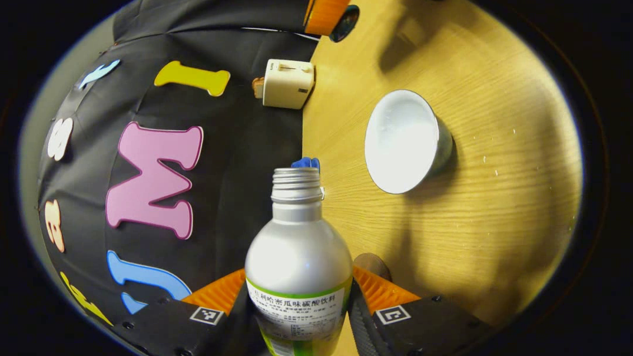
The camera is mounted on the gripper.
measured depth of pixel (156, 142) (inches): 16.4
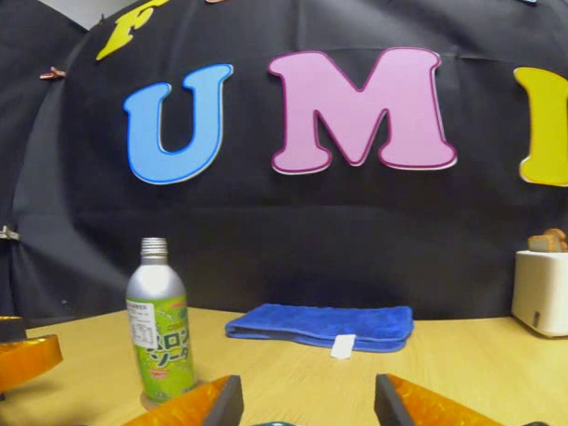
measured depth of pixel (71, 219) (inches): 33.6
